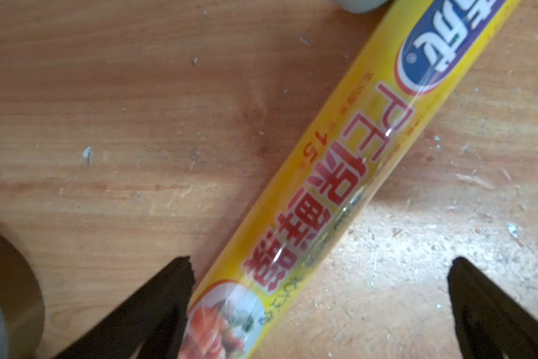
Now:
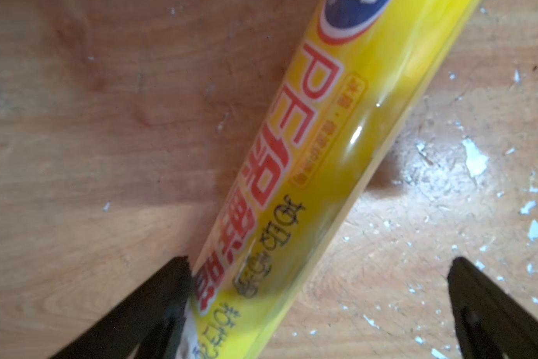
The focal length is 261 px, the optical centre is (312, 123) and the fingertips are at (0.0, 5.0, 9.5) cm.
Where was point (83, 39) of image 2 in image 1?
[259, 120]
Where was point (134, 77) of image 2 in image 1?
[286, 148]
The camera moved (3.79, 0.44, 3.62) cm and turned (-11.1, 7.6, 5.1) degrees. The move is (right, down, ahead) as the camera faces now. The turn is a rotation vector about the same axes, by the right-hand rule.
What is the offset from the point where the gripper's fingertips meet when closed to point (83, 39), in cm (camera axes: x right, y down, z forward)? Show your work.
In image 1: (259, 120)
Lens distortion: small
Without the rotation = (259, 120) rotated by (11.1, -7.6, -5.1) degrees = (218, 74)
Parallax in x = 218 - 83 = 135 px
Pixels from centre = 218 - 312 = -94 px
Depth = (focal length * move right - pixels from centre * move ahead) / parallax = (261 * 3.79 - (-94) * 3.62) / 135 = (989.19 - (-340.28)) / 135 = 1329.47 / 135 = 9.8 cm
Right of the camera ~ -8.7 cm
Down from the camera ~ -3.0 cm
From the fingertips = (right, down, depth) - fingertips = (-8.7, -3.0, 9.8) - (0.0, 5.0, 9.5) = (-8.7, -8.0, 0.3) cm
Between the fingers? no
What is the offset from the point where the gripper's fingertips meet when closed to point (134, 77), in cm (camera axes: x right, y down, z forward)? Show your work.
In image 1: (286, 148)
Lens distortion: small
Without the rotation = (286, 148) rotated by (11.1, -7.6, -5.1) degrees = (250, 101)
Parallax in x = 250 - 134 = 116 px
Pixels from centre = 250 - 312 = -62 px
Depth = (focal length * move right - pixels from centre * move ahead) / parallax = (261 * 3.79 - (-62) * 3.62) / 116 = (989.19 - (-224.44)) / 116 = 1213.63 / 116 = 10.5 cm
Right of the camera = (x - centre x) * depth / focal length = (134 - 312) * 10.5 / 261 = -7.2 cm
Down from the camera = (y - centre y) * depth / focal length = (77 - 123) * 10.5 / 261 = -1.9 cm
From the fingertips = (right, down, depth) - fingertips = (-7.2, -1.9, 10.5) - (0.0, 5.0, 9.5) = (-7.2, -6.9, 1.0) cm
Between the fingers? no
